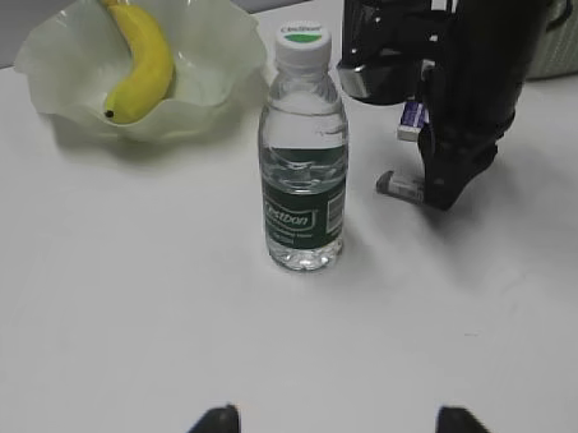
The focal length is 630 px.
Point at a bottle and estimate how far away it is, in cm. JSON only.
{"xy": [303, 121], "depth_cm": 35.4}
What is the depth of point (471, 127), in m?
0.400
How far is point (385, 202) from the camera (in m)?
0.505
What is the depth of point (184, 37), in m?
0.623
